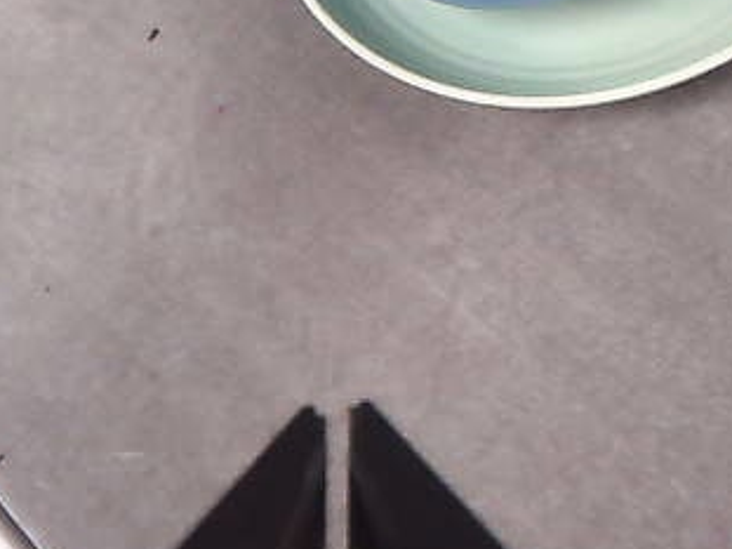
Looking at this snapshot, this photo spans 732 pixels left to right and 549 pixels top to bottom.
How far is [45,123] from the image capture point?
0.383 metres

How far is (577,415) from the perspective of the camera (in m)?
0.306

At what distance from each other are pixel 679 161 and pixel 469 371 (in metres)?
0.087

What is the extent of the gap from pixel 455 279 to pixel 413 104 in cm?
6.1

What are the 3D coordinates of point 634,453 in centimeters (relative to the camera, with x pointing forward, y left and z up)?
(30.0, -7.3, -4.9)

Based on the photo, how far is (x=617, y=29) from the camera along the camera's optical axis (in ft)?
1.049

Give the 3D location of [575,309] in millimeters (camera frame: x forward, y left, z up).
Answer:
(313, -61, -10)

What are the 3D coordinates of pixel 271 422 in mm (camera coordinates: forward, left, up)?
(332, 29, -46)

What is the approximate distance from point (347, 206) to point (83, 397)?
108 mm

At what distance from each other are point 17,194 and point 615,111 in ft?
0.691

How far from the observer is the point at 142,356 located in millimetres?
351

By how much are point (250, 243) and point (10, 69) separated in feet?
0.412

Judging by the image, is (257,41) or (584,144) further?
(257,41)

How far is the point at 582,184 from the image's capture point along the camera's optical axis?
32.0cm

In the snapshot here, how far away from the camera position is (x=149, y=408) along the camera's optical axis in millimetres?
346

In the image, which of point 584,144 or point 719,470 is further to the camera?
point 584,144

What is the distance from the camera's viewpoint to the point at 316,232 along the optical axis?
342mm

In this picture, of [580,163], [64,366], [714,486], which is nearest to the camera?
[714,486]

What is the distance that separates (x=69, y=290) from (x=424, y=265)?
0.125m

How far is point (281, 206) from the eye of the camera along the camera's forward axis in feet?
1.142

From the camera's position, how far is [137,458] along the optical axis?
343mm

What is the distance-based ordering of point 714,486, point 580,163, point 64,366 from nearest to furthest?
point 714,486 < point 580,163 < point 64,366
